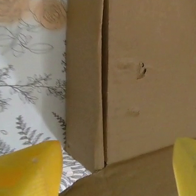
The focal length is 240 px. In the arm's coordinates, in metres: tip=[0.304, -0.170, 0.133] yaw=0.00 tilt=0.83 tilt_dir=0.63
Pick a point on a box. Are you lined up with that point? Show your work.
Box: at (178, 40)
Spot straight below the gripper: (17, 110)
Error right in the picture: about 0.123 m
Error up in the picture: about 0.055 m
Picture right, in the arm's axes = (cos(yaw), sin(yaw)) = (cos(0.00), sin(0.00)) = (1.000, 0.000)
Picture up, in the arm's axes = (-sin(yaw), cos(yaw)) = (0.000, 1.000)
Move = error right * picture right + error up * picture up = 0.123 * (1.000, 0.000) + 0.055 * (0.000, 1.000) = (0.123, 0.055) m
New position = tip + move = (0.304, -0.170) + (0.123, 0.055) = (0.427, -0.115) m
Length of the move = sqrt(0.123^2 + 0.055^2) = 0.135 m
Lined up (within 0.02 m)? 0.135 >= 0.02, so no
